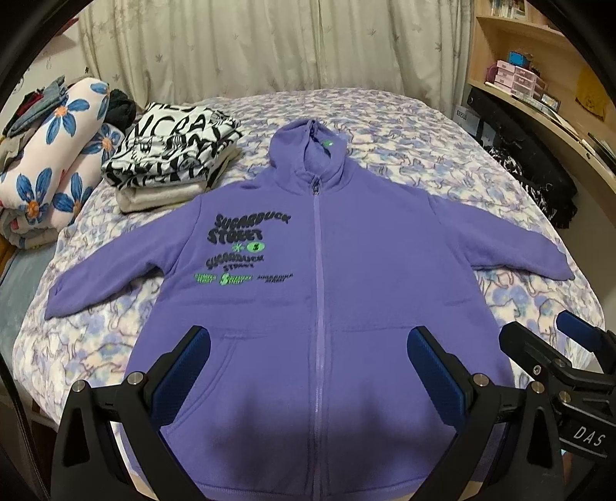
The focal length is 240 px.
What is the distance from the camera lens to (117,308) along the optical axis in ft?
0.99

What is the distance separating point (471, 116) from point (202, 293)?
153.2 cm

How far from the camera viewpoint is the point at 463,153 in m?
0.60

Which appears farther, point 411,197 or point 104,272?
point 411,197

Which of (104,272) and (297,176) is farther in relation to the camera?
(297,176)

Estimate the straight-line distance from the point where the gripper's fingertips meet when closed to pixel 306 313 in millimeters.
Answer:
158

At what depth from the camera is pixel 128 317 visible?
0.29 metres

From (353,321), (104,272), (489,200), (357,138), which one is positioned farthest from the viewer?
(357,138)

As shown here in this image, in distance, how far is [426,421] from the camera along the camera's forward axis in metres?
0.18

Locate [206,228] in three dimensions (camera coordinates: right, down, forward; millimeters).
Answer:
(-177, -59, 391)

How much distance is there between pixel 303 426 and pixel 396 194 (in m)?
0.43

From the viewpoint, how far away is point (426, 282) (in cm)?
30.9

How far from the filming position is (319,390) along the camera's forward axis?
21.4cm

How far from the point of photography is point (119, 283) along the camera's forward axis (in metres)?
0.31

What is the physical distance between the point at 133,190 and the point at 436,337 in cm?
65.5

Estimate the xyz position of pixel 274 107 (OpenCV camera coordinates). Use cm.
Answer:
(-13.5, -64.9, 84.0)

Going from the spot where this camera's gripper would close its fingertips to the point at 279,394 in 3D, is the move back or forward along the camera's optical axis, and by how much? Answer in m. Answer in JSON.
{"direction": "forward", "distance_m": 0.082}

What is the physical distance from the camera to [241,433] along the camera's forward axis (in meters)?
0.18

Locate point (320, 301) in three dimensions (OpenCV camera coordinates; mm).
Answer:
(17, 50, 298)

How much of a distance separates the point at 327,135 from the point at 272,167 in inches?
8.58

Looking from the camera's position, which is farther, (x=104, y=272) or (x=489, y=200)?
(x=489, y=200)

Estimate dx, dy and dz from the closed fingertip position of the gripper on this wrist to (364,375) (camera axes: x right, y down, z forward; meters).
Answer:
(0.059, 0.082, 0.091)

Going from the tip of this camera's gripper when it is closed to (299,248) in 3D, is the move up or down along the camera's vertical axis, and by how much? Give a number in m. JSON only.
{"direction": "up", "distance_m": 0.056}

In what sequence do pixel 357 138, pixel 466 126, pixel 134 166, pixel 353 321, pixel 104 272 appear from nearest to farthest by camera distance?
pixel 353 321 → pixel 104 272 → pixel 134 166 → pixel 357 138 → pixel 466 126

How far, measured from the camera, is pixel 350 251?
35.5 cm

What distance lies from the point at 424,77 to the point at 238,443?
5.172 ft

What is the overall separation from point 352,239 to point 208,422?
1.057ft
